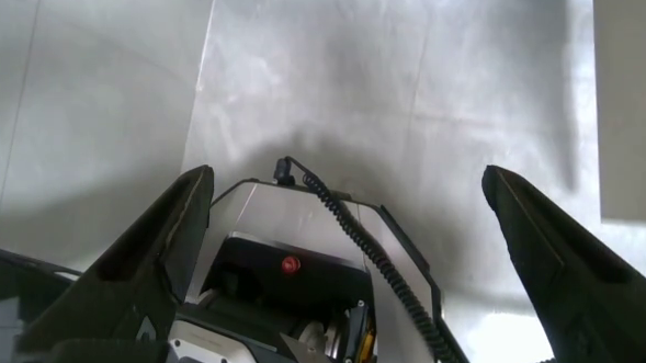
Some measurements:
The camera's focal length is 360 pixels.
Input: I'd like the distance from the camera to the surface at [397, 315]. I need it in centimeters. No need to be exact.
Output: 50 centimeters.
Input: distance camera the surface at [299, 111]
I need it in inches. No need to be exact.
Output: 33 inches.
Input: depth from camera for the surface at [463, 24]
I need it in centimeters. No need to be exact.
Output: 74 centimeters.
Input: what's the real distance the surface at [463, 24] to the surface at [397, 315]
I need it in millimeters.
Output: 597 millimeters.
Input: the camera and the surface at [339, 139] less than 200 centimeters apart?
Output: Yes.
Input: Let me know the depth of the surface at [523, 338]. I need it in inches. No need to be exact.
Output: 26 inches.
